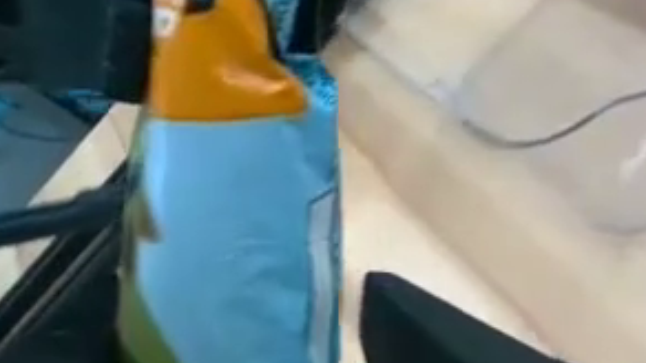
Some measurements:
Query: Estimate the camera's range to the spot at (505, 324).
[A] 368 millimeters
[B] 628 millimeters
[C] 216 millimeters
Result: [A]
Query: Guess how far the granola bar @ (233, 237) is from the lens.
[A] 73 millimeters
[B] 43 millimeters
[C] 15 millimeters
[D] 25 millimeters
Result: [A]
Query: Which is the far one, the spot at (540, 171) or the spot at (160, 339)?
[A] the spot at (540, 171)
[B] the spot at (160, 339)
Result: [A]
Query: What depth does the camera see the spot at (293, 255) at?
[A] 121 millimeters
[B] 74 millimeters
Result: [B]
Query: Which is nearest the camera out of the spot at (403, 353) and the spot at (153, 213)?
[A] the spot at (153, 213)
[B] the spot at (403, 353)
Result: [A]
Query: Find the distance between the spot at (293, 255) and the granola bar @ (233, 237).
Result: 6 millimeters.
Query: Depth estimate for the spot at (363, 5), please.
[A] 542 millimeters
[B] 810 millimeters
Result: [A]
